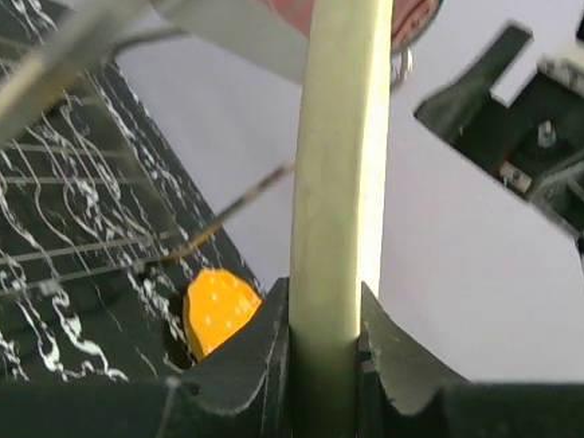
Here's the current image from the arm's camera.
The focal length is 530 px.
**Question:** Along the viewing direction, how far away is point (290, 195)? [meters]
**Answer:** The depth is 0.900 meters.

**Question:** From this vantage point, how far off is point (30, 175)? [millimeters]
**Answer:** Somewhere near 613 millimeters.

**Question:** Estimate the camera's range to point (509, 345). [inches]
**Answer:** Maybe 32.2 inches.

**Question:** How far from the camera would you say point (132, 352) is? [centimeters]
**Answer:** About 58.4 centimeters.

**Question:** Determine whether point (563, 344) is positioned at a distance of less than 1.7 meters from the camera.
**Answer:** Yes

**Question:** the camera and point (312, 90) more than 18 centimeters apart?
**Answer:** No

